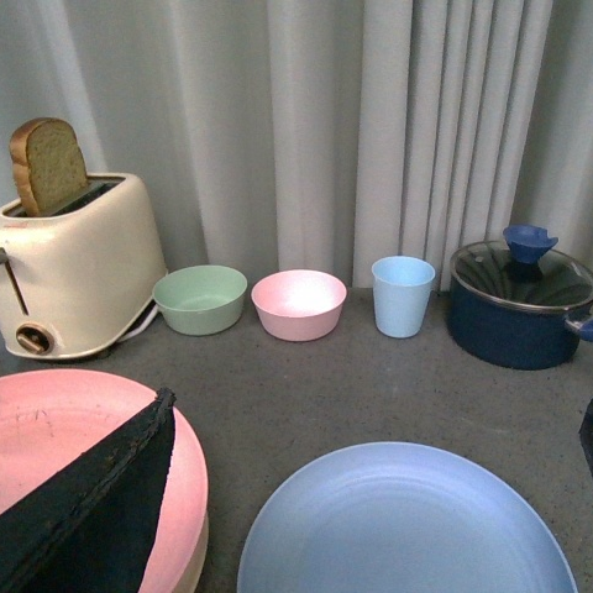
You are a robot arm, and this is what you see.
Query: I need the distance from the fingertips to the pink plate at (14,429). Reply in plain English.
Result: From the end effector fingertips to the pink plate at (14,429) it is 0.428 m.
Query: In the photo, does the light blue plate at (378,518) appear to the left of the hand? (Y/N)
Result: N
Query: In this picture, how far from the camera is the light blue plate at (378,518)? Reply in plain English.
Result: In this image, the depth of the light blue plate at (378,518) is roughly 0.383 m.
